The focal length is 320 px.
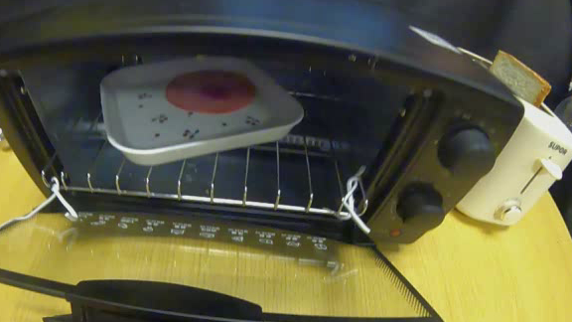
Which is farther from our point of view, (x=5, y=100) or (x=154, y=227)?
(x=154, y=227)

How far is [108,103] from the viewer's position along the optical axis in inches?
9.71

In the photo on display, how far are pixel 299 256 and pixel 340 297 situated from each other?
1.93 inches

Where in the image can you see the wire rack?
(200, 180)

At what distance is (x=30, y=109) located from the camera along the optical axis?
0.15 metres

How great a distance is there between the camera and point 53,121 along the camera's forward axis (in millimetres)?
181

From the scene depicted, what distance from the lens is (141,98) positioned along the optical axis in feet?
0.87

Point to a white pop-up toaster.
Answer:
(522, 166)

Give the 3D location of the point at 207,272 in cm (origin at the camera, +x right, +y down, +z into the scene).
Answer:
(-5.4, 9.0, 20.7)

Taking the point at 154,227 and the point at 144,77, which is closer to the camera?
the point at 154,227

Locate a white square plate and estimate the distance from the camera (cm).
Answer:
[200,110], 26.6 cm

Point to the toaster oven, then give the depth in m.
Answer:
[249, 121], 0.261 m

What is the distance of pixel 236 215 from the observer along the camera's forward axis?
24.3 cm

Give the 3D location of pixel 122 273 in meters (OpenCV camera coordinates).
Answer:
(-0.112, 0.088, 0.188)

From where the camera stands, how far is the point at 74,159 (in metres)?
0.21

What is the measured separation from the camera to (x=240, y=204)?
22.9 cm

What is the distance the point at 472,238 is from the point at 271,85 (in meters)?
0.29

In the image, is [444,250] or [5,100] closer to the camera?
[5,100]

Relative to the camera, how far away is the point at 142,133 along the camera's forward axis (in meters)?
0.23

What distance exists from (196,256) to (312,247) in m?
0.09

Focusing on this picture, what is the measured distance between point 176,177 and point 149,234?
0.180 ft
